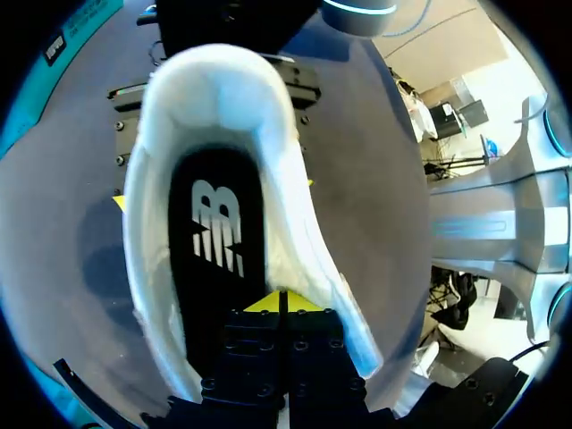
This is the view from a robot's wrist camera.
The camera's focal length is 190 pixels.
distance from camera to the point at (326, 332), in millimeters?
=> I'd estimate 69 mm.
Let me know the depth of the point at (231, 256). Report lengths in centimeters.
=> About 10.9 cm from the camera.
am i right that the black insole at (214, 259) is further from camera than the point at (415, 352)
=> No.
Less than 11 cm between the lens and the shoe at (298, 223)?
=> Yes.
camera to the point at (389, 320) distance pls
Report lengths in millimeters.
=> About 217 mm from the camera.
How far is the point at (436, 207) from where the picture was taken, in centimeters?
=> About 48.4 cm from the camera.
